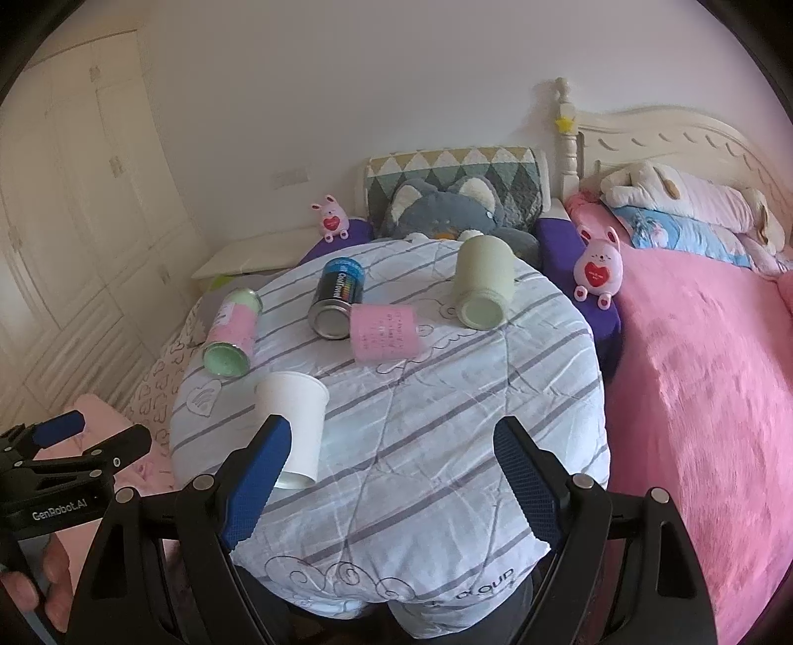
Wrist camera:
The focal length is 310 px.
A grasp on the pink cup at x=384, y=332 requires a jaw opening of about 6.5 cm.
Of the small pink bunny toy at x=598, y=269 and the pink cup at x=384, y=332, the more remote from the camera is the small pink bunny toy.
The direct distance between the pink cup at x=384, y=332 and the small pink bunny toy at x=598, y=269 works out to 48.8 cm.
